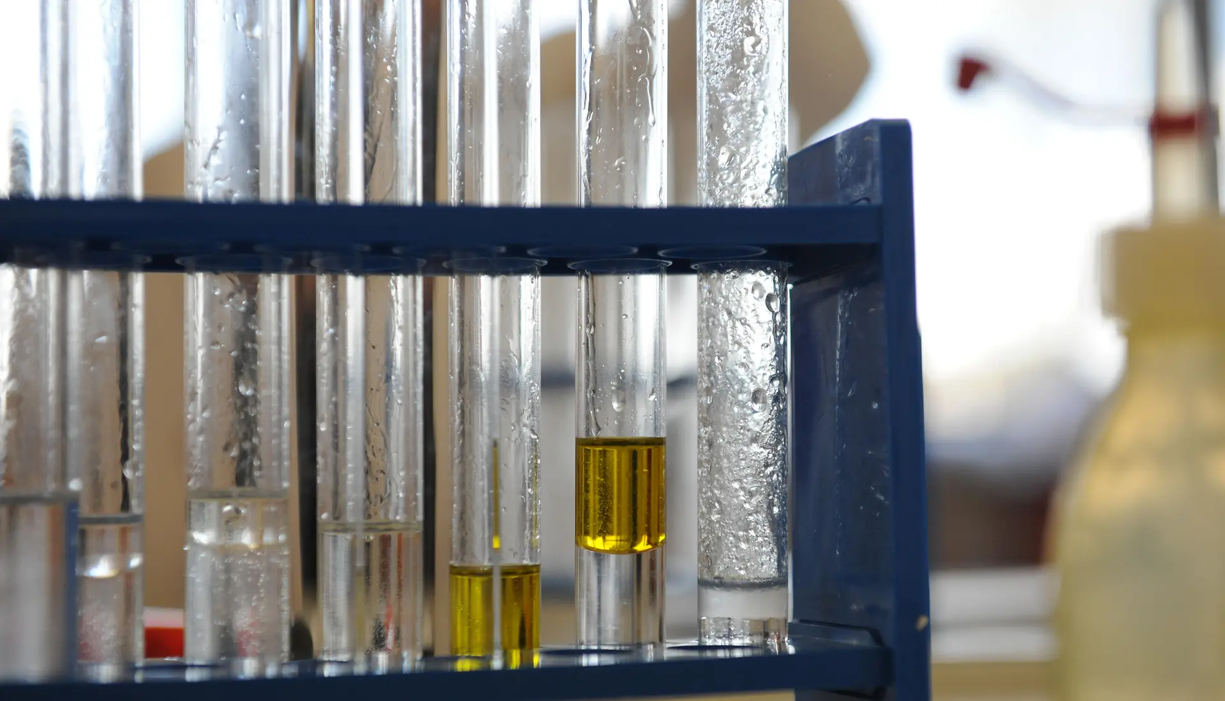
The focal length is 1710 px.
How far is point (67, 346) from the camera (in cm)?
28.5
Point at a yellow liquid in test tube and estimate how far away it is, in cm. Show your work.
Location: (620, 494)
Endpoints: (619, 554), (620, 438)
Span in pixels = sqrt((620 - 619)^2 + (554 - 438)^2) = 116 px
Real span ≈ 2.0 cm
Depth = focal length * real span / span in pixels = 1710 * 2.0 / 116 = 29.5 cm
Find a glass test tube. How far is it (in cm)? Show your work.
Location: (497, 457)
Endpoints: (494, 258), (505, 663)
Span in pixels = sqrt((505 - 494)^2 + (663 - 258)^2) = 405 px
Real span ≈ 7.0 cm
Depth = focal length * real span / span in pixels = 1710 * 7.0 / 405 = 29.6 cm
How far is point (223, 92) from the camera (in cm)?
29.3
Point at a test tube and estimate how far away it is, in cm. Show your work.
Location: (621, 451)
Endpoints: (617, 642), (621, 260)
Span in pixels = sqrt((621 - 617)^2 + (642 - 260)^2) = 382 px
Real span ≈ 6.7 cm
Depth = focal length * real span / span in pixels = 1710 * 6.7 / 382 = 30.0 cm
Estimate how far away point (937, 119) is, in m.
0.383
